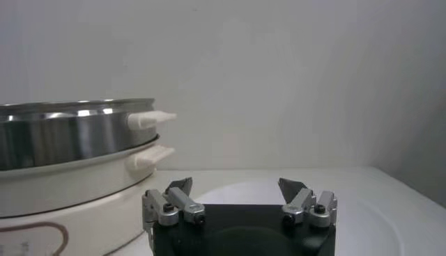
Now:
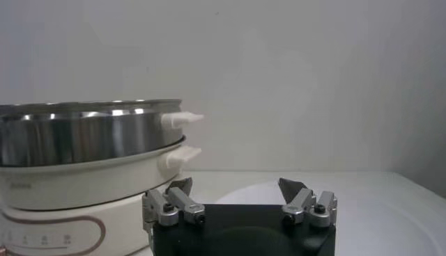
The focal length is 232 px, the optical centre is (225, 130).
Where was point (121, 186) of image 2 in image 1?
[87, 189]
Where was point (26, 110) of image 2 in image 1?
out of view
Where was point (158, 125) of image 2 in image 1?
[125, 125]
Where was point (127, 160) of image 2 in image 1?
[93, 162]
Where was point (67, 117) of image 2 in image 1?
[27, 119]
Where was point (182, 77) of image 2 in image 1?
[162, 77]
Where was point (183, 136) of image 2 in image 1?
[157, 135]
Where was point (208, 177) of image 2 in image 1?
[188, 178]
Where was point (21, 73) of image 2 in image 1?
out of view
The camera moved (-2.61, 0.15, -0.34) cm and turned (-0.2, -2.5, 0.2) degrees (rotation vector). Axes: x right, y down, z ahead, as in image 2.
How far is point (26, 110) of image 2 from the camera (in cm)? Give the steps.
Match in image 1: out of view, so can't triangulate
Depth by eye ~ 26.7 cm
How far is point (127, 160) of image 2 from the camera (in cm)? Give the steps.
Match in image 1: (93, 162)
Lens distortion: small
Corrected for the turn = (93, 162) rotated by (0.2, 2.5, -0.2) degrees = (106, 161)
Shift in x = 106 - 127 = -21 px
Pixels from centre = 106 - 225 = -119 px
Depth = (focal length * move right - pixels from centre * move ahead) / shift = (232 * (-2.61) - (-119) * (-0.34)) / (-21) = (-605.52 - 40.46) / (-21) = -645.98 / (-21) = 30.8 cm
